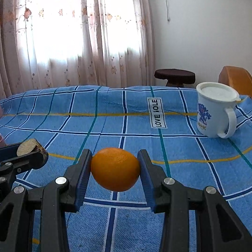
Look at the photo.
> I'd like to know the width of the orange at 115,169.
A) 6.5 cm B) 3.7 cm
B
> Tell me: the white mug at 215,112 or the orange at 115,169, which is nearer the camera?
A) the orange B) the white mug
A
